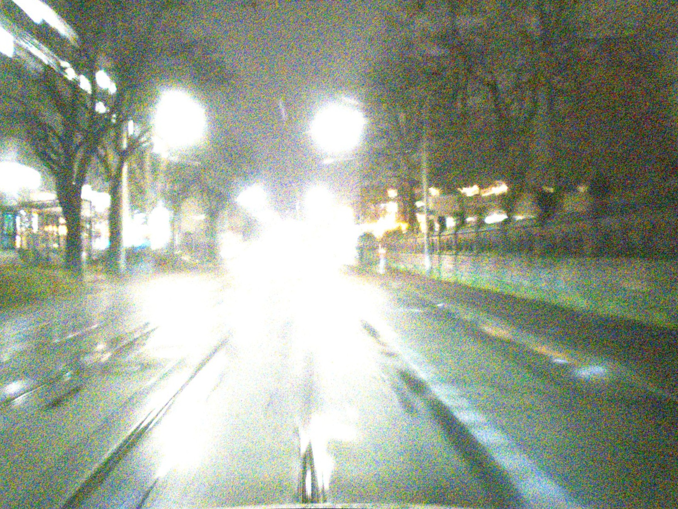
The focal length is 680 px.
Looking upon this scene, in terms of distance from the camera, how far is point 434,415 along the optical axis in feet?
21.4

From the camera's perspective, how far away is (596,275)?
15514 mm

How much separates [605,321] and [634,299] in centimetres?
115

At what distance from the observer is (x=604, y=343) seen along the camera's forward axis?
10302 mm

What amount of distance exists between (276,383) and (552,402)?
2.96 metres

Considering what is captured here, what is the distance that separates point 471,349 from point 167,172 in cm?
3836

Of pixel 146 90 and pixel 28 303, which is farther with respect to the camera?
pixel 146 90

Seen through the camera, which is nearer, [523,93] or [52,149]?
[523,93]

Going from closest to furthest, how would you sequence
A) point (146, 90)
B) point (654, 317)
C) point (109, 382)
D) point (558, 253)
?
point (109, 382) → point (654, 317) → point (558, 253) → point (146, 90)

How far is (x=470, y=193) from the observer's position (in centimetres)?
4322

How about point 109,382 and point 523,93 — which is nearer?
point 109,382

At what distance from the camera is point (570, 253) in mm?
17201

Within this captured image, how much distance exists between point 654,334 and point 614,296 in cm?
373

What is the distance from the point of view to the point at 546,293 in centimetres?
1871

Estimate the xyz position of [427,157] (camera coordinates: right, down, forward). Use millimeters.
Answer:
(4541, -4760, 35210)

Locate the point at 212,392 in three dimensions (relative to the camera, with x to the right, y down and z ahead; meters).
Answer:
(-1.32, 1.37, 7.12)

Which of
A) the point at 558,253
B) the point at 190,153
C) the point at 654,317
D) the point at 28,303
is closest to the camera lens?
the point at 654,317

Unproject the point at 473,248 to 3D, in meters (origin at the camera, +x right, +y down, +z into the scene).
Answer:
(5.31, -0.21, 27.17)

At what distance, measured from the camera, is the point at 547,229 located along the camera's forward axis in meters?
18.9

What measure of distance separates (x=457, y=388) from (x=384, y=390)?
81 centimetres

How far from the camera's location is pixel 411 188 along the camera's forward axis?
62.6m

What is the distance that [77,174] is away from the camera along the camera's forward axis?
2704 cm

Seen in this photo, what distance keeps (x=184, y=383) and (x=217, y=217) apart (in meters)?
62.8
